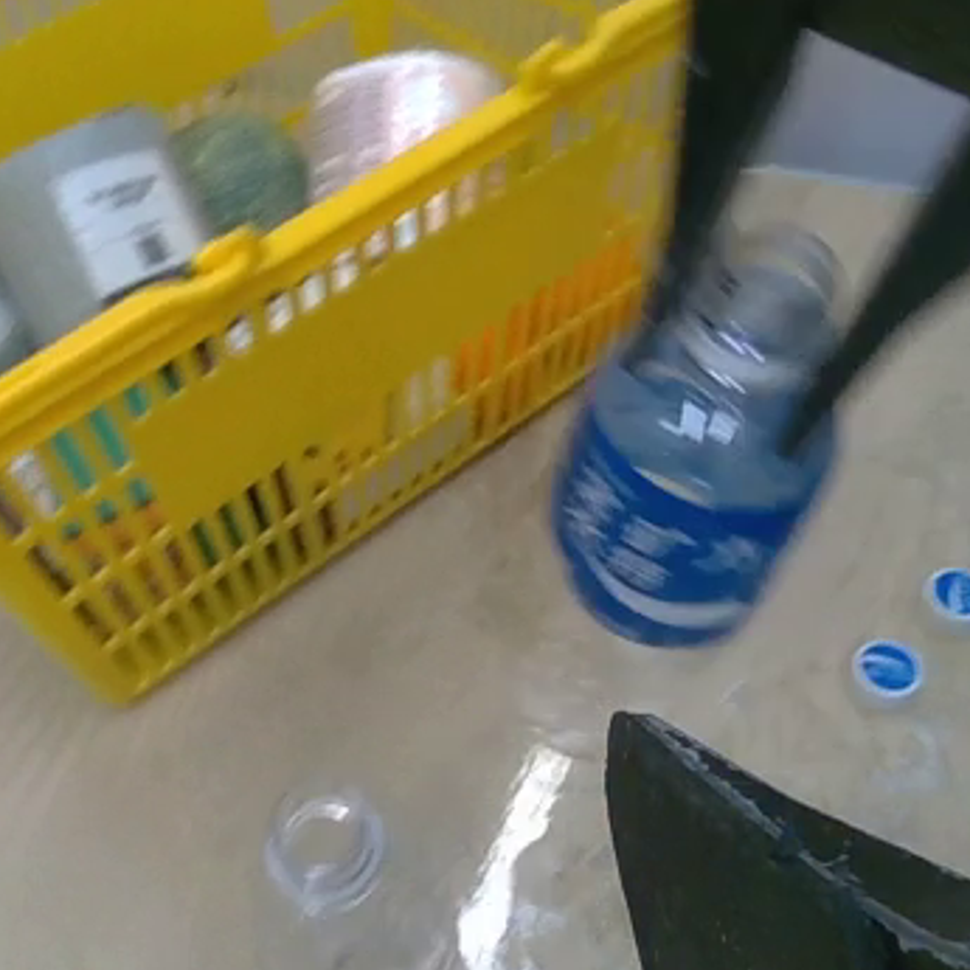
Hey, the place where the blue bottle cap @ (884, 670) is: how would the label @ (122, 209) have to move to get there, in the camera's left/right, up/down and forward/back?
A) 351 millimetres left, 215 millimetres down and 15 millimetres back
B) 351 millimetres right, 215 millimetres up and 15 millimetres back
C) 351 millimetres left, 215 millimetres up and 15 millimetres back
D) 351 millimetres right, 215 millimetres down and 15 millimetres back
D
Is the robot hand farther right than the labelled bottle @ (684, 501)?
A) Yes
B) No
B
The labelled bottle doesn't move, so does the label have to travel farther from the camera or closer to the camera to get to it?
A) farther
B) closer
B
